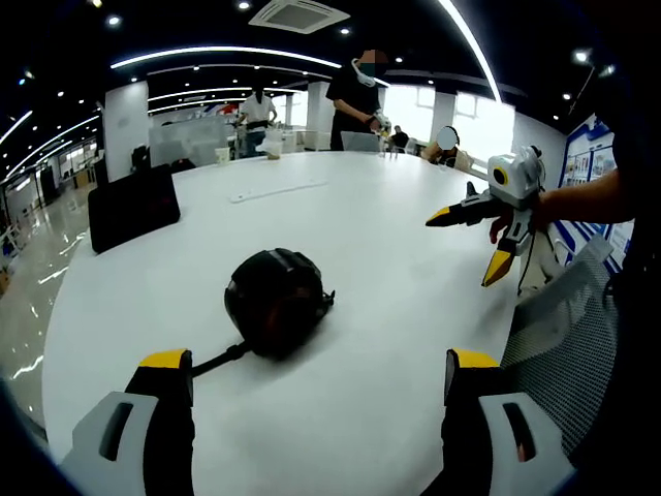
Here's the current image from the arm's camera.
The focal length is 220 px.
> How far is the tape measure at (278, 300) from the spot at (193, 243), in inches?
Approximately 10.6 in
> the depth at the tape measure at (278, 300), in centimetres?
Approximately 15.7 cm
